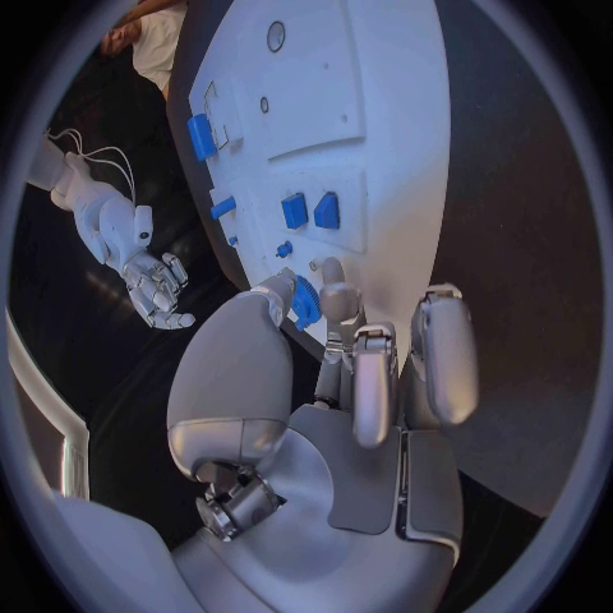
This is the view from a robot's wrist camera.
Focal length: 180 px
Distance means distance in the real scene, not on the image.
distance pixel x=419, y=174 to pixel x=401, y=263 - 59 millimetres
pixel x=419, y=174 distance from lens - 84 millimetres
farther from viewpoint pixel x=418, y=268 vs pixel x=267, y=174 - pixel x=267, y=174
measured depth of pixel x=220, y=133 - 155 millimetres
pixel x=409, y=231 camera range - 110 millimetres
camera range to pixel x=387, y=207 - 112 millimetres
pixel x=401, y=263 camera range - 128 millimetres
